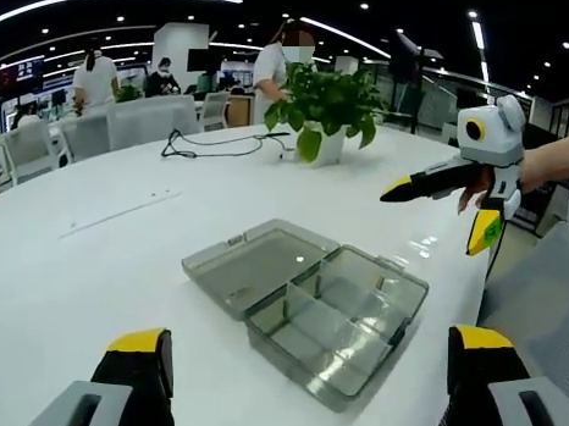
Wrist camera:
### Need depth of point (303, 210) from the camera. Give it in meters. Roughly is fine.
0.48 m, roughly.

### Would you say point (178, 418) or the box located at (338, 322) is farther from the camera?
The box located at (338, 322) lies farther out.

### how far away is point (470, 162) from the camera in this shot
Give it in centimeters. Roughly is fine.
25 cm from the camera.

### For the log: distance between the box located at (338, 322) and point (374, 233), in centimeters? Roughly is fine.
About 24 cm apart.

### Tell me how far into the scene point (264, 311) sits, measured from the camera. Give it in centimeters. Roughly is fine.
I'd estimate 23 cm.

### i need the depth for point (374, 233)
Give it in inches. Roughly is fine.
Maybe 17 in.

